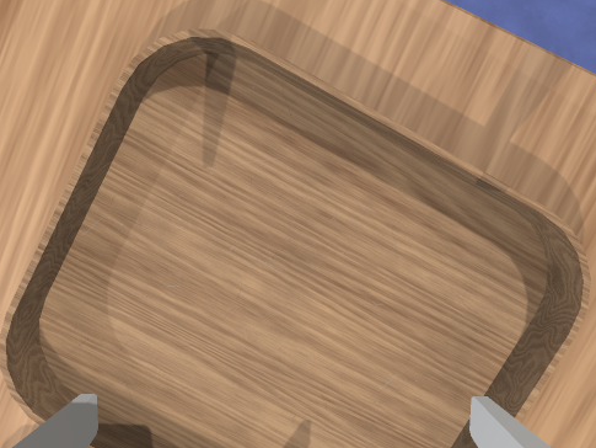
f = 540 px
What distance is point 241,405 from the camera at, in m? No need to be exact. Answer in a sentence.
Along the camera's viewing axis, point 241,405 is 0.29 m out.
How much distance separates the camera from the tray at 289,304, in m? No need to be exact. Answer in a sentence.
From the viewpoint of this photo, the tray at 289,304 is 0.28 m away.
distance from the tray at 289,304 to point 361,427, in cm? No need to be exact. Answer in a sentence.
The distance of the tray at 289,304 from point 361,427 is about 8 cm.
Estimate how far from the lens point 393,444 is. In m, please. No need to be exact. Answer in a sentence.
The range from the camera to point 393,444 is 0.29 m.
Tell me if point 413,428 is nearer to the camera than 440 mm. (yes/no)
yes
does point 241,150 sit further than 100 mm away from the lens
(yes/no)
yes
